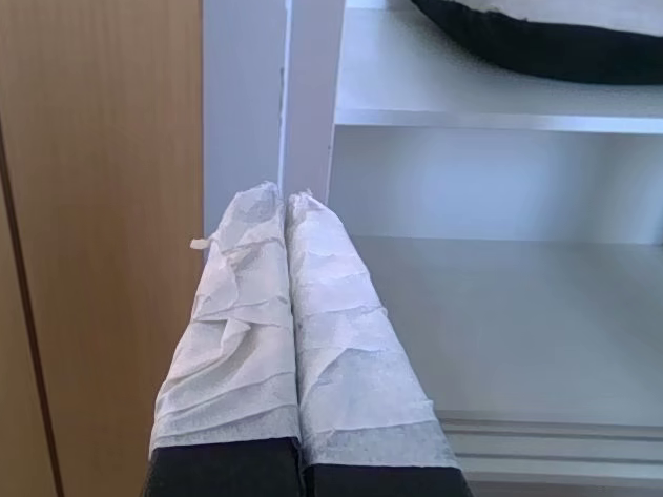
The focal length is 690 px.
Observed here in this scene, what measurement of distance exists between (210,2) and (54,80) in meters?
0.175

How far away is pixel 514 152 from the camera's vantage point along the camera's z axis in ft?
4.269

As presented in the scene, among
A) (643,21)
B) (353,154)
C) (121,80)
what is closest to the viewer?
(121,80)

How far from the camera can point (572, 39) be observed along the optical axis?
0.815m

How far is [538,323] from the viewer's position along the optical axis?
1192 mm

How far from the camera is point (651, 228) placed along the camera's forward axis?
4.664 feet

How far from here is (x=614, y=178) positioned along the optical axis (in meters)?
1.359

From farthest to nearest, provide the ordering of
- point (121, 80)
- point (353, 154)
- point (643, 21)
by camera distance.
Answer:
point (353, 154)
point (643, 21)
point (121, 80)

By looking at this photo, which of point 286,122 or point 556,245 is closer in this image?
point 286,122

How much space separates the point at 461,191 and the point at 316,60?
684mm

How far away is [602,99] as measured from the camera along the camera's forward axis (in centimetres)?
85.2

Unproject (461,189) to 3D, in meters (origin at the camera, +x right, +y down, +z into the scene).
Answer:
(0.233, -0.109, 1.319)

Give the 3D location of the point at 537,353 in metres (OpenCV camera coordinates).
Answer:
(0.313, 0.164, 1.133)

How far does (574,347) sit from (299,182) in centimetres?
62.4

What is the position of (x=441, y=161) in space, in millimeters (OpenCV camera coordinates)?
(193, -159, 1289)

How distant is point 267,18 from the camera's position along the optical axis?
662 millimetres

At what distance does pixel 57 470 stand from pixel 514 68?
73.7cm

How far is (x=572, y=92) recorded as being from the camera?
86.6cm

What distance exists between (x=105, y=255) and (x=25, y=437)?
27.2 cm

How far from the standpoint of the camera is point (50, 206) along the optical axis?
24.45 inches

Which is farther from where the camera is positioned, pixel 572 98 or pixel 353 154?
pixel 353 154

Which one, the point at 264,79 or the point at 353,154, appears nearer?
the point at 264,79

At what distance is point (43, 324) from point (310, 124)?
1.155 ft
